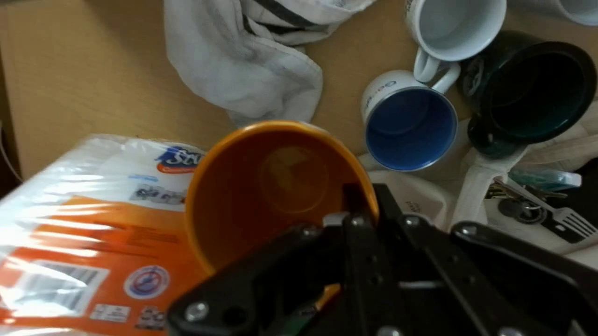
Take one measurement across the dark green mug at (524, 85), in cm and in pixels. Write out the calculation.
Actual size ~ 12.1 cm
Edges: (504, 31), (546, 140)
Apparent size = sqrt((546 - 504)**2 + (140 - 31)**2) = 117 px
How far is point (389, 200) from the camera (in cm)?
14.7
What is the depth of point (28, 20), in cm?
40.5
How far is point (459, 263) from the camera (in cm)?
9.6
